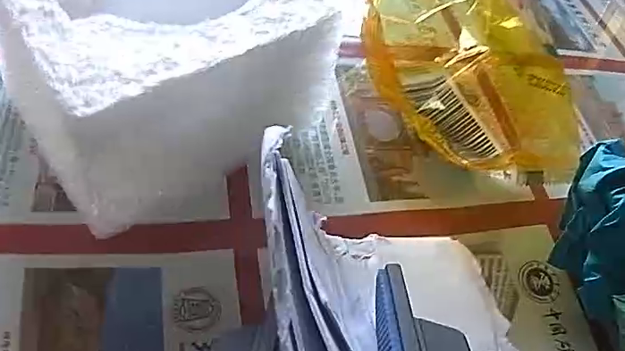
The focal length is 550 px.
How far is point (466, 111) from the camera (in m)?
0.155
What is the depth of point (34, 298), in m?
0.126
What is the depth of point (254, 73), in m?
0.139
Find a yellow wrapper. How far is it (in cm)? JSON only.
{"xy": [456, 59], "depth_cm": 15.4}
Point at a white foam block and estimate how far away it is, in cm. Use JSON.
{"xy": [157, 35], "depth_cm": 12.8}
